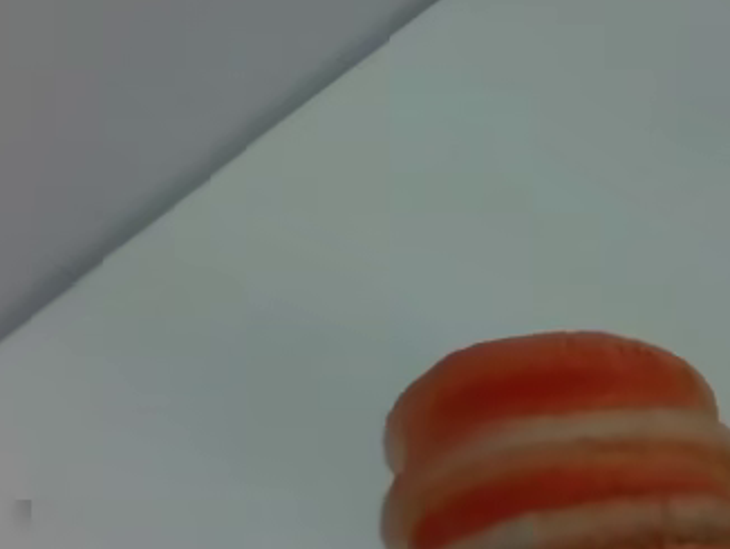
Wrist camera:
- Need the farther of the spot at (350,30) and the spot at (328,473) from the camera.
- The spot at (350,30).
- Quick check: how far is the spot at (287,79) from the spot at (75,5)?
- 0.107 meters.
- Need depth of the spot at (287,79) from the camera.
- 0.473 meters.
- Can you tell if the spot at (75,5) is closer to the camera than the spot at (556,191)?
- Yes.
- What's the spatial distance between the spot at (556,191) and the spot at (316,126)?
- 0.089 meters.
